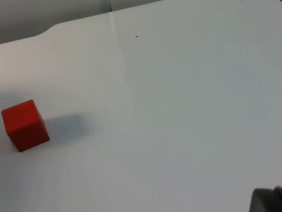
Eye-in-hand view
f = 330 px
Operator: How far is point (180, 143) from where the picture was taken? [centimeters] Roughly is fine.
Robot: 49
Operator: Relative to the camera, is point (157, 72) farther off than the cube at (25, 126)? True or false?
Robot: true
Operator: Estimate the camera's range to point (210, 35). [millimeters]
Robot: 672
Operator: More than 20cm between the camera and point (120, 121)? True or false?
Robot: true
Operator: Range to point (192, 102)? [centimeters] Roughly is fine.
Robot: 55
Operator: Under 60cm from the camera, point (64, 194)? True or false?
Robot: true
